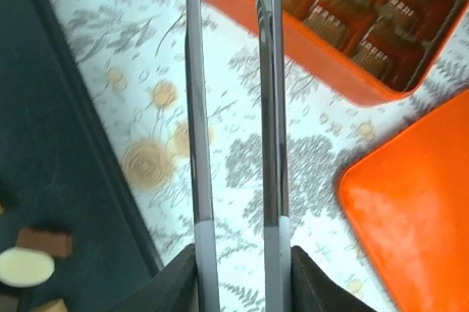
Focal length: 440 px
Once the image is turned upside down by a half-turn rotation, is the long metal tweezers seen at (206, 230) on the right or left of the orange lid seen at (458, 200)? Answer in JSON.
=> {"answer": "right"}
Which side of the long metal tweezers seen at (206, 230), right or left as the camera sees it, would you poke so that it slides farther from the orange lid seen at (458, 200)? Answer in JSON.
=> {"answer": "right"}
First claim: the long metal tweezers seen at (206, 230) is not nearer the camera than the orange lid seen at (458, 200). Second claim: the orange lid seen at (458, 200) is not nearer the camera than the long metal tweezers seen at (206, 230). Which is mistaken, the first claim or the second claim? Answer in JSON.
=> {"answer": "the first claim"}
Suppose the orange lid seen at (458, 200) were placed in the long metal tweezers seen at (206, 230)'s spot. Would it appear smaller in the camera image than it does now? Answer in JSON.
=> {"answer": "no"}
